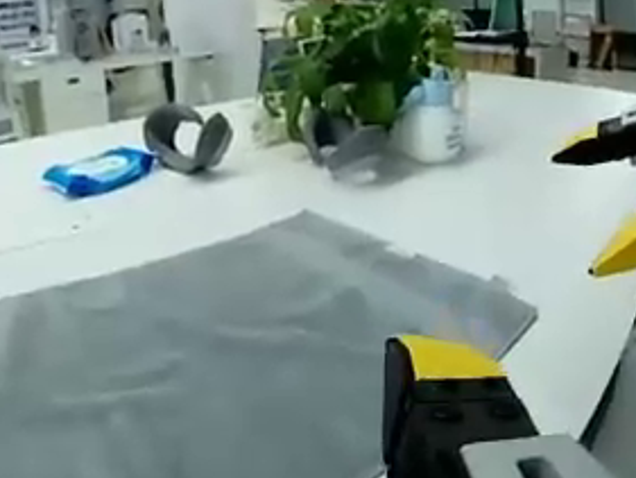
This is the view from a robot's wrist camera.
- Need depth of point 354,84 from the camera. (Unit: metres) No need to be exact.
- Depth: 0.77 m.
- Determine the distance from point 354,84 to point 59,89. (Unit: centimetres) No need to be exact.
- Best guess: 233 cm.
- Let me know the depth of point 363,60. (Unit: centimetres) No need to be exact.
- Depth: 75 cm.
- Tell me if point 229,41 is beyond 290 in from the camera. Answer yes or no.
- No.
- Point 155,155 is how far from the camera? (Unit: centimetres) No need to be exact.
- Looks like 79 cm.
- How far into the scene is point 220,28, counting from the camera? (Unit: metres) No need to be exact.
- Around 3.22 m.
